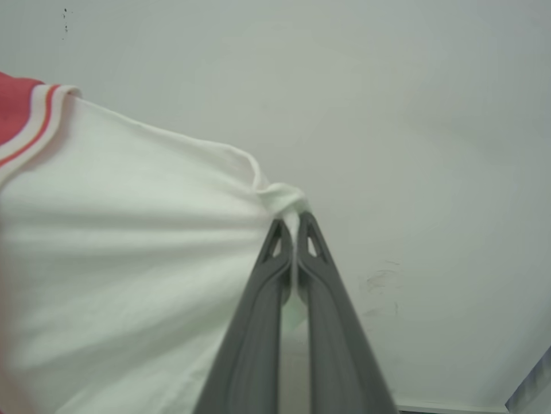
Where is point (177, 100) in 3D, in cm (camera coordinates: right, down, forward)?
(-17.0, -18.5, 49.3)

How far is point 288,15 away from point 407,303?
0.63 m

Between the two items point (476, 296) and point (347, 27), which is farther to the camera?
point (476, 296)

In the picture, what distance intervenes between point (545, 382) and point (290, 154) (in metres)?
0.89

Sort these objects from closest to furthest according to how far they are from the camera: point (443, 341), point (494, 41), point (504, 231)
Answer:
point (494, 41)
point (504, 231)
point (443, 341)

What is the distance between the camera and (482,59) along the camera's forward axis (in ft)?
1.44

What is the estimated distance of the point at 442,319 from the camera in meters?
0.65

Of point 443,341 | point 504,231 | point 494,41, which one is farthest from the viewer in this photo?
point 443,341

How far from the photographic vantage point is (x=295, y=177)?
1.750 ft

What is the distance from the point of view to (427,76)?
1.495 ft

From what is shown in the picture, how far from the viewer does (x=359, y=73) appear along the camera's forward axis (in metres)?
0.46

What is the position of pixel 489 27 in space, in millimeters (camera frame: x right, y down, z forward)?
(349, -292, 419)

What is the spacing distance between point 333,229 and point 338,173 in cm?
11.7

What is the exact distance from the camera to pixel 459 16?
0.42m

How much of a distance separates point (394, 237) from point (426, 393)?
520 millimetres

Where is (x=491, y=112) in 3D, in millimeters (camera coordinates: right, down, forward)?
(386, -170, 469)

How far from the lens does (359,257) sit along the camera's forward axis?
1.941 feet

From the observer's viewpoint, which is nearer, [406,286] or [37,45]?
[37,45]

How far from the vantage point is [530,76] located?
0.44m

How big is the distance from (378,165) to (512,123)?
0.25 meters

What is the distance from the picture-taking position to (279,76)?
1.543ft

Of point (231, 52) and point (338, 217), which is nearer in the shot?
point (231, 52)

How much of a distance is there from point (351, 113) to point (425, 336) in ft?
1.87
